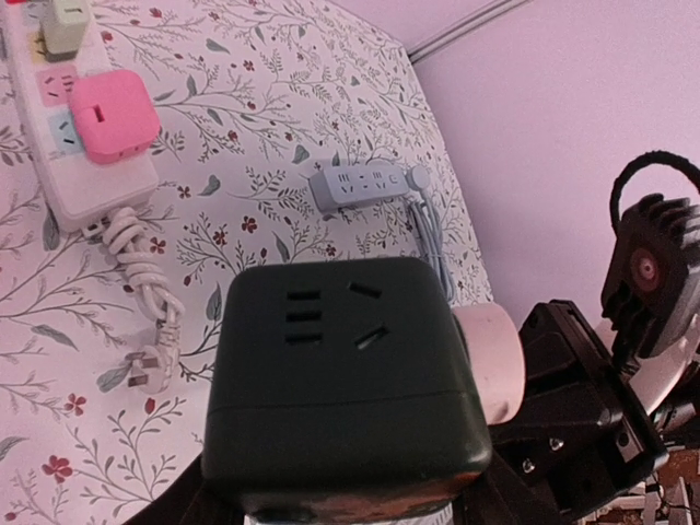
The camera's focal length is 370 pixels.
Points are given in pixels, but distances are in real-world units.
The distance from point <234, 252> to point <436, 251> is 32.1 cm.
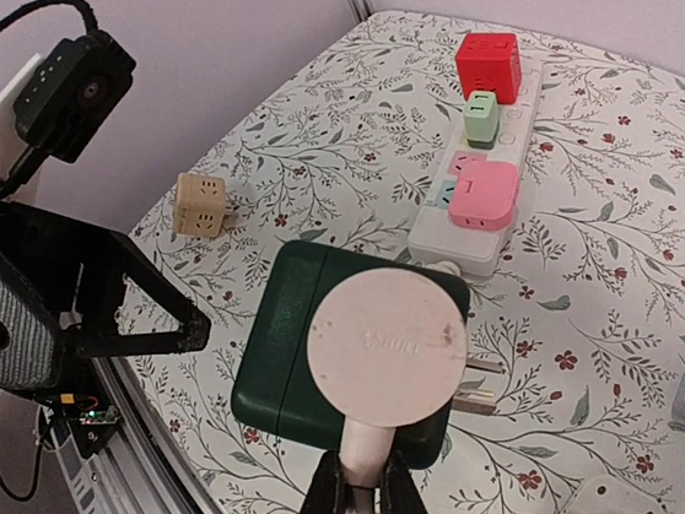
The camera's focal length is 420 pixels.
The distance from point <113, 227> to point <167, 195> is 11.4 cm.
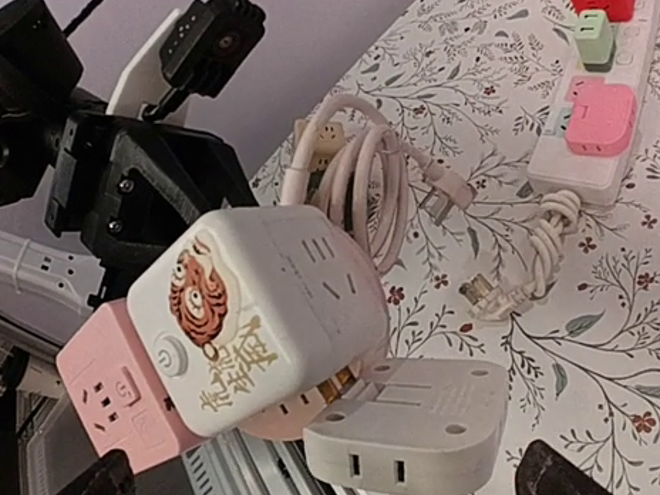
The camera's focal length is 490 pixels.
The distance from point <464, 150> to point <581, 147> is 14.9 cm.
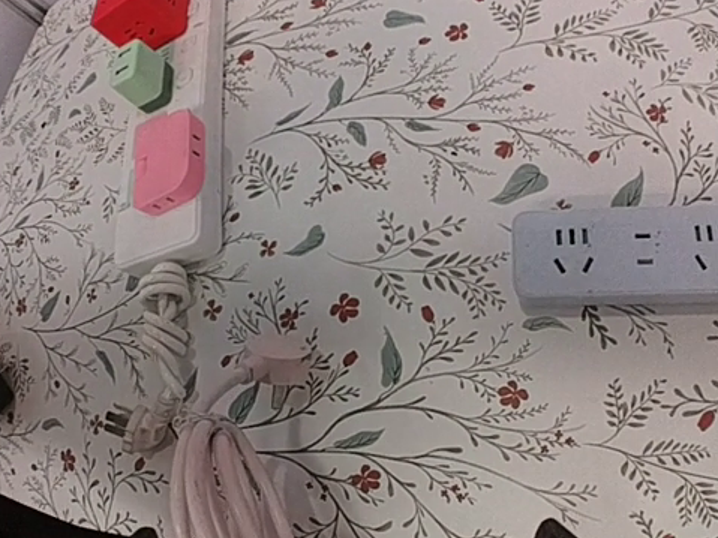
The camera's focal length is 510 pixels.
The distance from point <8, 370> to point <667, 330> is 51.2 cm.
